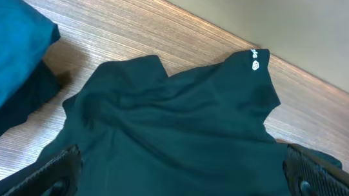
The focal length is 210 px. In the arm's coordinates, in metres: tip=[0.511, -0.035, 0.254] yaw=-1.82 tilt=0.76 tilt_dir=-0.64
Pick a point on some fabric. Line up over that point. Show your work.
Fabric: pixel (184, 138)
Where the gripper would land: (127, 136)
Gap right in the picture ≈ 0.097 m
Gap up in the picture ≈ -0.003 m
Picture right, in the arm's axes = (cos(yaw), sin(yaw)) = (cos(-1.82), sin(-1.82)) = (-0.247, -0.969)
Picture up, in the arm's axes = (-sin(yaw), cos(yaw)) = (0.969, -0.247)
Move = gap right × picture right + gap up × picture up = 0.097 × (-0.247, -0.969) + (-0.003) × (0.969, -0.247) = (-0.027, -0.093) m
Goal = tip + move = (0.511, -0.035) + (-0.027, -0.093) = (0.484, -0.128) m
Distance to move = √((-0.027)² + (-0.093)²) = 0.097 m
Lined up to begin with (within 0.02 m)? 0.097 ≥ 0.02, so no
